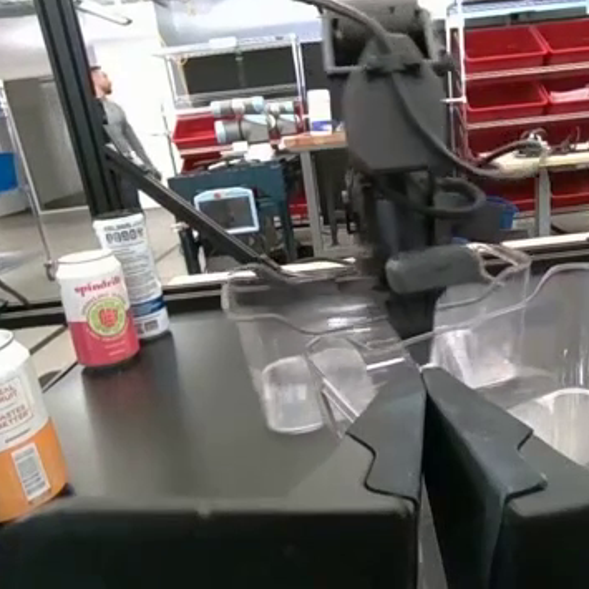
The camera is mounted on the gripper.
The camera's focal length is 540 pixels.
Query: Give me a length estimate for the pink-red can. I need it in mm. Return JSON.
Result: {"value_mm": 129}
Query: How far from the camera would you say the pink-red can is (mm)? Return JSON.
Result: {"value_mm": 581}
